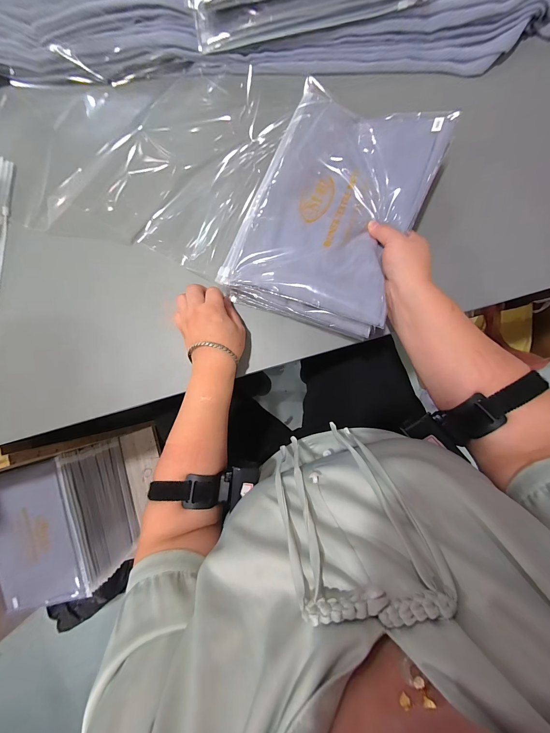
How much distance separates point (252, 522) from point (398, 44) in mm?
651

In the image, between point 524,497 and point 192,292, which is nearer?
point 524,497

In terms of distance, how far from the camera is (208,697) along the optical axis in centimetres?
15.6

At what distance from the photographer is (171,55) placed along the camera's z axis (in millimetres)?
403

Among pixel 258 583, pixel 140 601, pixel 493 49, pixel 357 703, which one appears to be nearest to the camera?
pixel 357 703

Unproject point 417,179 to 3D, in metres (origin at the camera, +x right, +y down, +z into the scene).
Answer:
(0.169, -0.222, 0.330)

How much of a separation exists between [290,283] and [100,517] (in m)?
0.70

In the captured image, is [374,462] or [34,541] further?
[34,541]

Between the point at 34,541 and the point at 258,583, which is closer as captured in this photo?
the point at 258,583

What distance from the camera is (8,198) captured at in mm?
415

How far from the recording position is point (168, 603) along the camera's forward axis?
0.22m

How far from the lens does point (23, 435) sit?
16.89 inches

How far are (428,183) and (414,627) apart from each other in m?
0.41

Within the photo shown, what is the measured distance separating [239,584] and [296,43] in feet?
2.18

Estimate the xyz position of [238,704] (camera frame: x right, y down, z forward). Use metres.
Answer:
(-0.020, 0.189, 0.156)

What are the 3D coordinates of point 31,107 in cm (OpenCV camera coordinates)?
(-36.2, -38.5, 41.4)

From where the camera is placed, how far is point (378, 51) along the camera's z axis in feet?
1.33

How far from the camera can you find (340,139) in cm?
36.6

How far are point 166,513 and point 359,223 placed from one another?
1.333 feet

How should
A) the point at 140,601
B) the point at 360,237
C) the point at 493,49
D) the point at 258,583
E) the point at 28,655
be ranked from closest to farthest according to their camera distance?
the point at 258,583 < the point at 140,601 < the point at 360,237 < the point at 493,49 < the point at 28,655

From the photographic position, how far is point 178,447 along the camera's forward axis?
31.8cm

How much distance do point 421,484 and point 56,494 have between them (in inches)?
27.90

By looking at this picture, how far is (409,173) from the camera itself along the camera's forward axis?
0.34m
